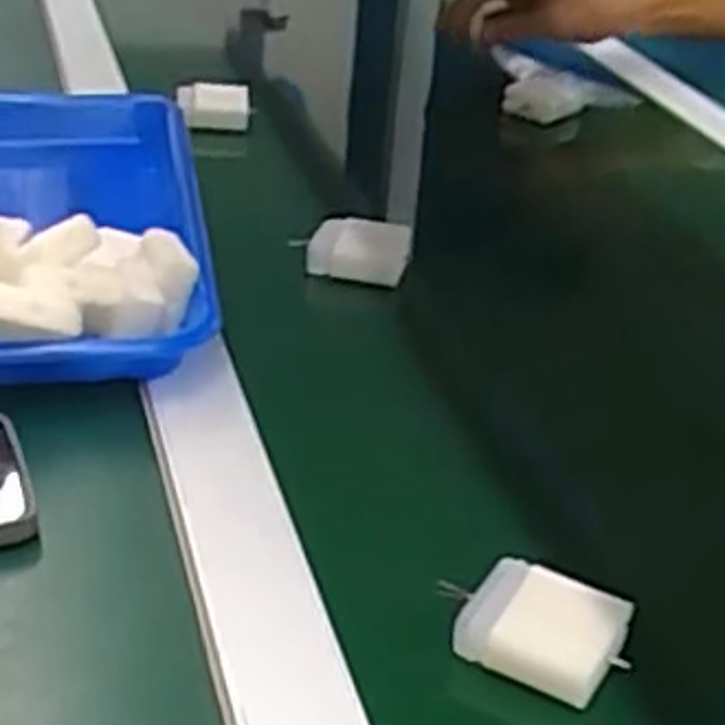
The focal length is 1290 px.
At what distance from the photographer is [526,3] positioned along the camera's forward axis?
3.181ft

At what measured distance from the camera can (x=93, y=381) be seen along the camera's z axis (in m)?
0.54

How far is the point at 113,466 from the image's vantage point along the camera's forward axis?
1.652ft

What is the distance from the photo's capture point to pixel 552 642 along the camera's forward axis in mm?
410

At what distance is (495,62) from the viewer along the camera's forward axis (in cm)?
101.7

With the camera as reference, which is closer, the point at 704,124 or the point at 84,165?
the point at 84,165

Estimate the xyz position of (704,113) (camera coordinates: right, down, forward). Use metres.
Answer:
(0.252, -0.183, 0.958)

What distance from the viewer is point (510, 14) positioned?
0.98 meters

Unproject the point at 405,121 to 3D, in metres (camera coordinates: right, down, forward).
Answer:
(0.053, -0.298, 1.611)

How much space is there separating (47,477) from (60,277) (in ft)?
0.28

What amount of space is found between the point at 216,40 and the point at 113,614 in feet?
5.30

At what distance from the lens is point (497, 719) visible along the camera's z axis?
1.385ft

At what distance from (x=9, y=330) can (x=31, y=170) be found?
281mm

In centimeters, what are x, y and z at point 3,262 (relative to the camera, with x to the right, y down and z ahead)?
(-14.8, -4.1, 53.1)

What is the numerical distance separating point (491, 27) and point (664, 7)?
0.15 m

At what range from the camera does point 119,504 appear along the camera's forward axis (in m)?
0.48

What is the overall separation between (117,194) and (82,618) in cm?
42.6

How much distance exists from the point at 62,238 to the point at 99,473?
4.34 inches

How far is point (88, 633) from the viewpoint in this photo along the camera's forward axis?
0.42 meters
